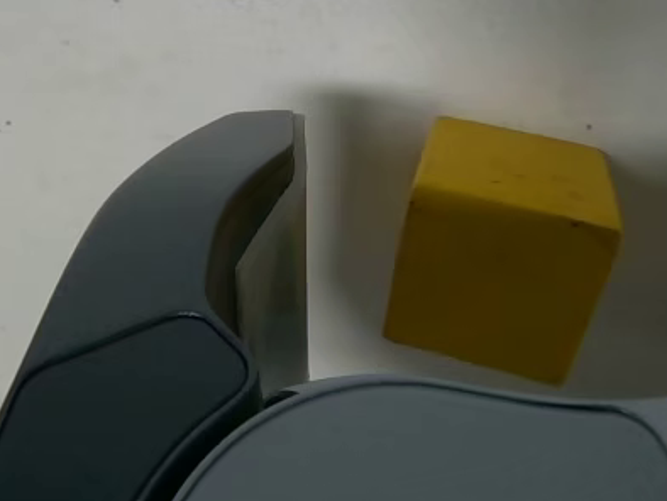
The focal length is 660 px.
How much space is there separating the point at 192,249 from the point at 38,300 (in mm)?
164

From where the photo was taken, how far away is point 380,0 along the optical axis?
5.79 inches

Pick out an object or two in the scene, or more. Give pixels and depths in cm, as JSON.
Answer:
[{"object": "yellow cube", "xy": [500, 244], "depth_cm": 12.5}]

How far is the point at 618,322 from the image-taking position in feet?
0.58

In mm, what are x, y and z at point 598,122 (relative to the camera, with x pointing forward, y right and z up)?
(150, 59, 29)

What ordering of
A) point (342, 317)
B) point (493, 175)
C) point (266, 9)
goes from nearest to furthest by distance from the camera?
point (493, 175) → point (266, 9) → point (342, 317)

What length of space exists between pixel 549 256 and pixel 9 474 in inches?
3.79

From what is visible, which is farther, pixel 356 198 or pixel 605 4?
pixel 356 198

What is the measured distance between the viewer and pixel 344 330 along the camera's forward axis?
0.652ft

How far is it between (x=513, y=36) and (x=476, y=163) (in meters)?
0.03

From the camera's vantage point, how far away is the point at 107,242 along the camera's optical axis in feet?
0.28

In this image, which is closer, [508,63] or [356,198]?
[508,63]

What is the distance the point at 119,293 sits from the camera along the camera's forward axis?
0.260ft

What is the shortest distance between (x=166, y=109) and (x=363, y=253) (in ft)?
0.22

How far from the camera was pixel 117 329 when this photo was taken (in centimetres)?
7.5

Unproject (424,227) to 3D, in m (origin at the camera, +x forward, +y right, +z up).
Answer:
(0.127, 0.017, 0.004)

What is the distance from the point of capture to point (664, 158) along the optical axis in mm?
151

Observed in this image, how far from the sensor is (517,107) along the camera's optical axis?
0.501 feet
